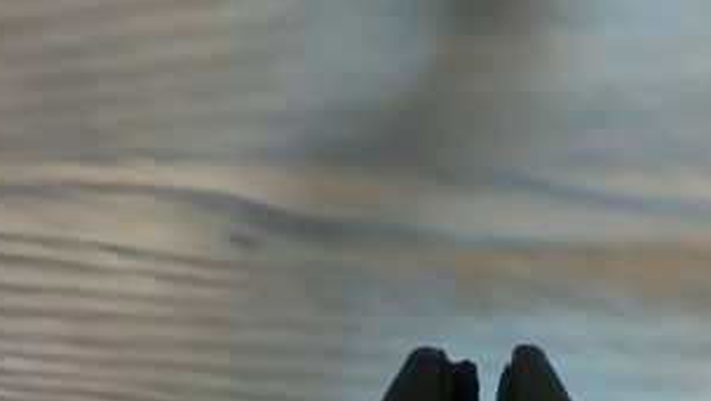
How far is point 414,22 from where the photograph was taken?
0.504 ft

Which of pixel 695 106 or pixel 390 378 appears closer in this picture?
pixel 695 106

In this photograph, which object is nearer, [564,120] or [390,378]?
[564,120]

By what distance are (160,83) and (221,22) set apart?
0.74 inches

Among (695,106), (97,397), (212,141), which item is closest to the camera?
(695,106)

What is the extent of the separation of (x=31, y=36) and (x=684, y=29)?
13.7 cm

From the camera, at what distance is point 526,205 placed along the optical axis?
0.522 feet

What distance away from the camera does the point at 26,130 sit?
0.175 m

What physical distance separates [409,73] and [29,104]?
0.273 feet

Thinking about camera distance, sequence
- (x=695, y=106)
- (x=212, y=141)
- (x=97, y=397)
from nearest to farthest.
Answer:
(x=695, y=106)
(x=212, y=141)
(x=97, y=397)

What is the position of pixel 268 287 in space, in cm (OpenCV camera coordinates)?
(-1.8, 1.9, 17.5)

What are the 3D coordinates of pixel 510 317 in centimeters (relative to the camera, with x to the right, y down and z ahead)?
(3.4, 2.5, 16.6)

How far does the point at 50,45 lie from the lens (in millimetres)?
169

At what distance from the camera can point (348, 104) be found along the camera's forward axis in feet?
0.527

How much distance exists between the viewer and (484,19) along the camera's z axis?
0.151m

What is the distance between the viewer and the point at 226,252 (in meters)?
0.174

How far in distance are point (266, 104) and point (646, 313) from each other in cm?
9.3

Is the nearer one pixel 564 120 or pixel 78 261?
pixel 564 120

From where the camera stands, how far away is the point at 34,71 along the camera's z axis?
0.563 ft

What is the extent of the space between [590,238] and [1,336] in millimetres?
135

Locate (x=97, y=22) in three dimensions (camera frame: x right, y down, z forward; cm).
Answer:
(-5.4, -3.8, 16.6)

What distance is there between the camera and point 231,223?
172 mm

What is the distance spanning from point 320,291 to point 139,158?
4.9 centimetres
